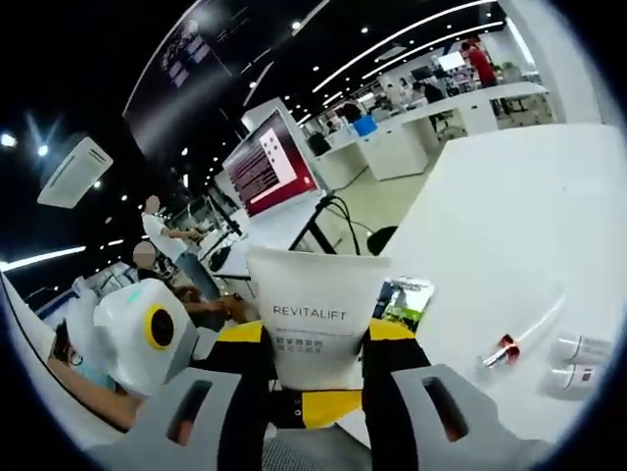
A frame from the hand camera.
- the point at (403, 126) depth estimate: 7.4 feet.
- the point at (408, 68) depth estimate: 12.8 feet.
- the point at (330, 161) depth estimate: 11.7 feet.
